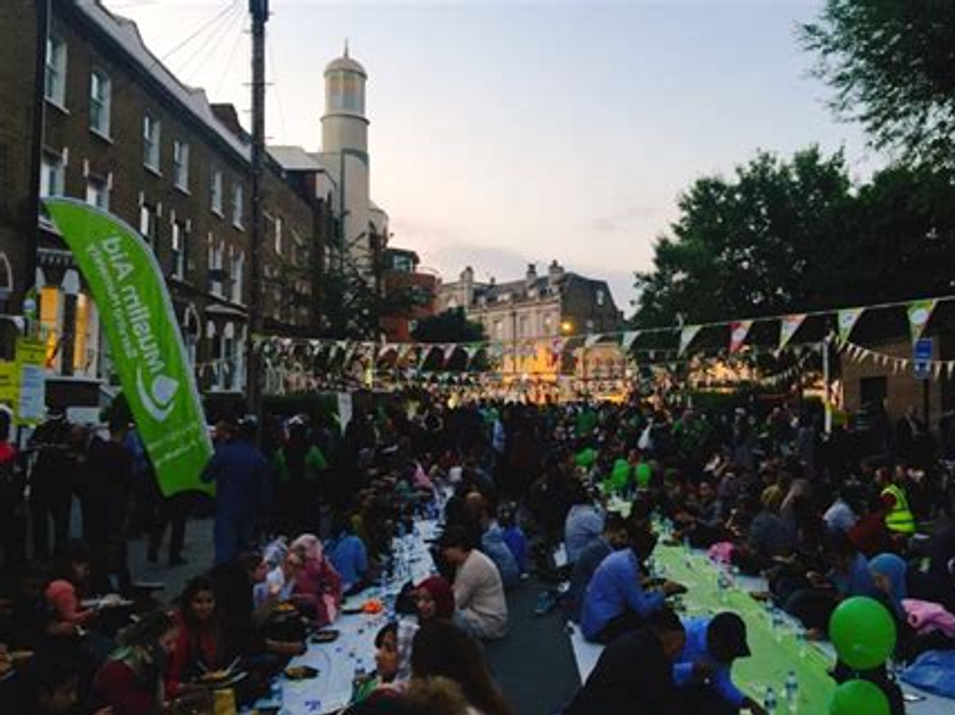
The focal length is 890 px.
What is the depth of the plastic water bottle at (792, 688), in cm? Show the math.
Edge pixels: (790, 670), (792, 711)
Physical size ≈ 33.0 cm
Apparent size = √((792 − 790)² + (711 − 670)²) = 41 px
Distance = focal length × physical size ÷ apparent size = 890 × 33.0 ÷ 41 = 716.3 cm
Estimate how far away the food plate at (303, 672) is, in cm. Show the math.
Edge pixels: (284, 674), (319, 671)
Physical size ≈ 28.4 cm
Apparent size = √((319 − 284)² + (674 − 671)²) = 35 px
Distance = focal length × physical size ÷ apparent size = 890 × 28.4 ÷ 35 = 722.2 cm
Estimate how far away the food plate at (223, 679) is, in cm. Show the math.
Edge pixels: (199, 683), (247, 673)
Physical size ≈ 33.0 cm
Apparent size = √((247 − 199)² + (683 − 673)²) = 49 px
Distance = focal length × physical size ÷ apparent size = 890 × 33.0 ÷ 49 = 599.4 cm
